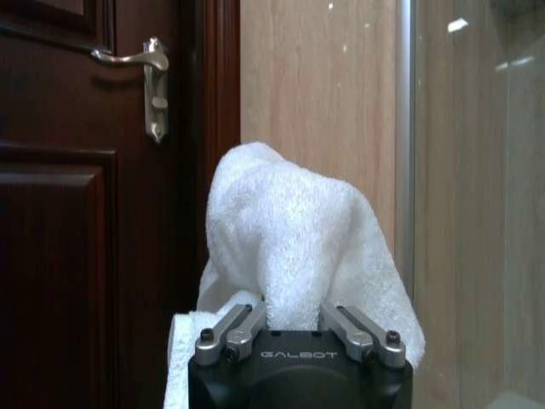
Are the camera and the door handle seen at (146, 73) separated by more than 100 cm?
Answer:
No
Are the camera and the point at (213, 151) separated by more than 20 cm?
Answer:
Yes
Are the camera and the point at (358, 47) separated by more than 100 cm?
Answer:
No
